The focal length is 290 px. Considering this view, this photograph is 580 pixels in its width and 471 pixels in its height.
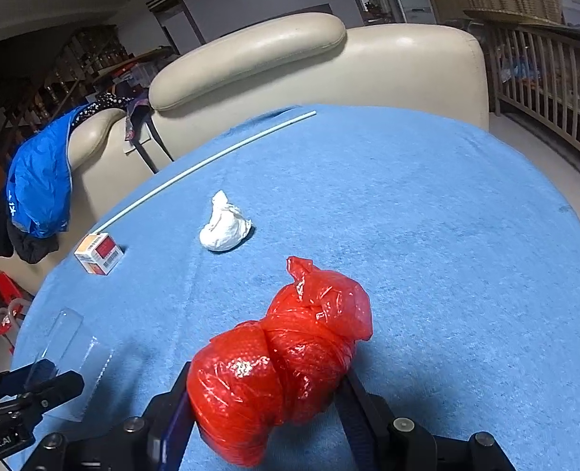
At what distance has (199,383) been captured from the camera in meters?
0.082

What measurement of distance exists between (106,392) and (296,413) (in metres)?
0.228

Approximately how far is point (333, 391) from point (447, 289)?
0.475 ft

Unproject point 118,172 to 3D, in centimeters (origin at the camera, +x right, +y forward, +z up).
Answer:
(-53.0, 79.9, 22.4)

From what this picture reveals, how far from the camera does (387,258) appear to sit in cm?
23.6

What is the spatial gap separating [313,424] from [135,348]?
0.193m

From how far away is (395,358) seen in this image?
0.168m

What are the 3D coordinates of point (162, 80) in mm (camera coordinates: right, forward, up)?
(-315, 641, 425)

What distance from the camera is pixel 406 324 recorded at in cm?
18.4

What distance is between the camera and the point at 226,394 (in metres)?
0.079

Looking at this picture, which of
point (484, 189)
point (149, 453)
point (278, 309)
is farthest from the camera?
point (484, 189)

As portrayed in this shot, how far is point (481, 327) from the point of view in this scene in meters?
0.162

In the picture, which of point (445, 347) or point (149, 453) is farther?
point (445, 347)

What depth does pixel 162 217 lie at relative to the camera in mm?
455

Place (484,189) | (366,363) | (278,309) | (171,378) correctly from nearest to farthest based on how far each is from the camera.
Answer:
(278,309), (366,363), (171,378), (484,189)

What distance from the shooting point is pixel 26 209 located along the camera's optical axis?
64.4 centimetres

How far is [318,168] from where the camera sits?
40.0cm

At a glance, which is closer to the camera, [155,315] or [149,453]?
[149,453]

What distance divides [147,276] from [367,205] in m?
0.273

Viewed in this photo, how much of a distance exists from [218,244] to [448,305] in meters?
0.225

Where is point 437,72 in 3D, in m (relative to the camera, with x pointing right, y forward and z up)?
(0.360, 0.566, 0.413)

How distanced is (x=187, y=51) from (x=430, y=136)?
4.677 meters

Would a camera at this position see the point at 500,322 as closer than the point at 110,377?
Yes
